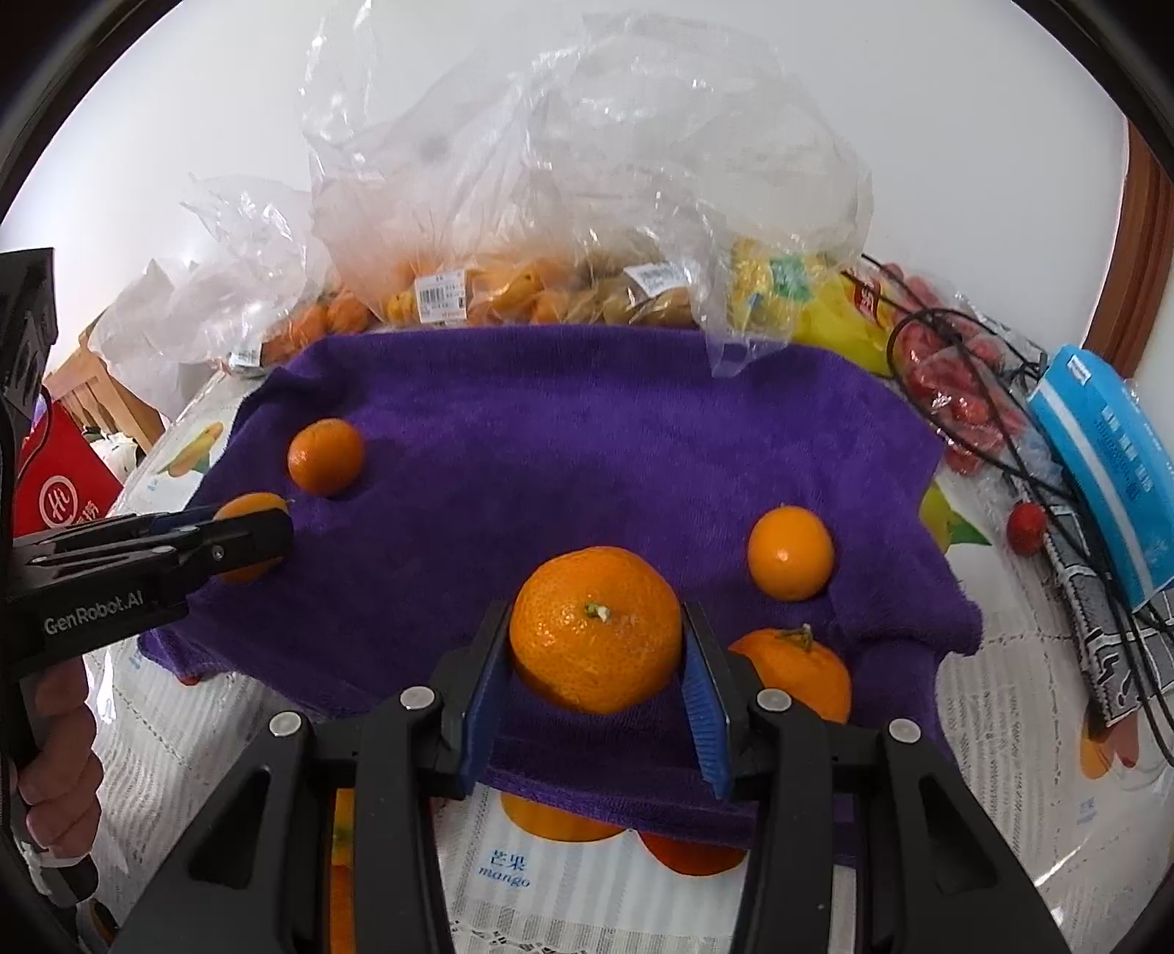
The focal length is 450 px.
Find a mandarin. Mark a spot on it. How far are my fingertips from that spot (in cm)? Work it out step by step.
Where the fingertips would meet: pixel (599, 623), depth ≈ 12.9 cm
Mandarin: pixel (596, 628), depth ≈ 9.5 cm
Ahead = object depth − fingertip depth = 9.5 − 12.9 = -3.4 cm
Right of the fingertips ≈ -0.1 cm
Down from the fingertips ≈ -0.9 cm
Distance = √(ahead² + right² + down²) = √((-3.4)² + (-0.1)² + (-0.9)²) = 3.5 cm
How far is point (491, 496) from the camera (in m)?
0.201
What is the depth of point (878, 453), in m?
0.160
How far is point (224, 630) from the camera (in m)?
0.125
